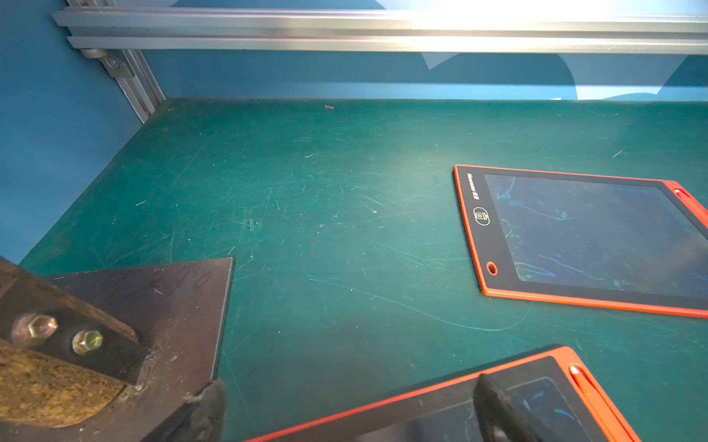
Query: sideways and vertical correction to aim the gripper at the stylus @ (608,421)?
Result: You point straight at the stylus @ (608,421) after moving 140 mm to the right and 53 mm down.
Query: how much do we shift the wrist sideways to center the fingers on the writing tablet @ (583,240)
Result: In the left-right direction, the writing tablet @ (583,240) is displaced from the claw by 193 mm to the right.
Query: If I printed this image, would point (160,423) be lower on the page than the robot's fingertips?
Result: Yes.
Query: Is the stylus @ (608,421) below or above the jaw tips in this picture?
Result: In the picture, the stylus @ (608,421) is below the jaw tips.
